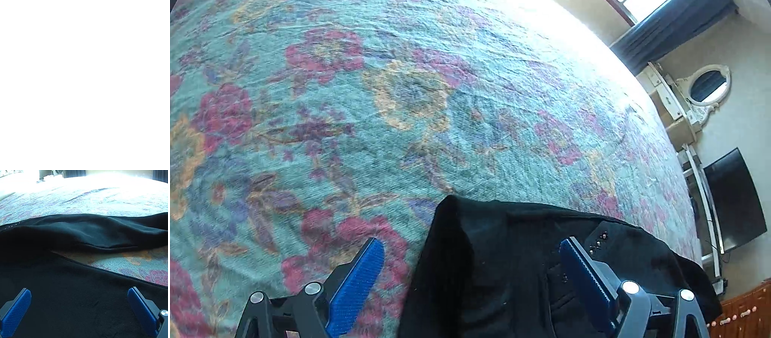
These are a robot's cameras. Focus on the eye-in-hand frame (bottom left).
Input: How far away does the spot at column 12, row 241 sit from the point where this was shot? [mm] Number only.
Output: 273
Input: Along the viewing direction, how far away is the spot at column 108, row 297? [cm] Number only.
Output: 17.0
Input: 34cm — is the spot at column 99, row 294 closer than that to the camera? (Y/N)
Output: Y
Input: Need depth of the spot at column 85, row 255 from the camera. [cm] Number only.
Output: 24.4
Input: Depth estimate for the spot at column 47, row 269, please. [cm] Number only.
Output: 22.0
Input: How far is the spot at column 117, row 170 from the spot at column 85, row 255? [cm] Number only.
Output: 312.5
